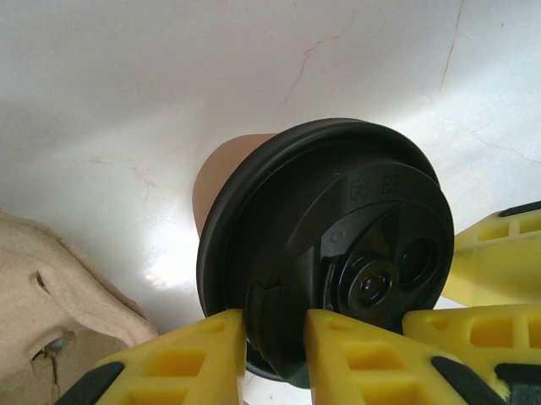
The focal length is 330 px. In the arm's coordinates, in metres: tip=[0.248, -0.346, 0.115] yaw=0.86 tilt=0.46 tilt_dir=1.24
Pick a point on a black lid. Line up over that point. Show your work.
Black lid: at (330, 236)
Where the gripper would land: (276, 325)
Error right in the image ≈ 0.012 m
Error up in the image ≈ 0.027 m
Image right, in the arm's axes = (cos(yaw), sin(yaw)) = (cos(0.86), sin(0.86)) = (0.652, 0.758)
Image up, in the arm's axes = (-sin(yaw), cos(yaw)) = (-0.758, 0.652)
Move = error right · image right + error up · image up = 0.012 · (0.652, 0.758) + 0.027 · (-0.758, 0.652) = (-0.013, 0.027) m
New position = tip + move = (0.248, -0.346) + (-0.013, 0.027) = (0.235, -0.319) m
Length of the move = √((-0.013)² + 0.027²) = 0.030 m
Lined up already (within 0.02 m)? 0.030 ≥ 0.02, so no
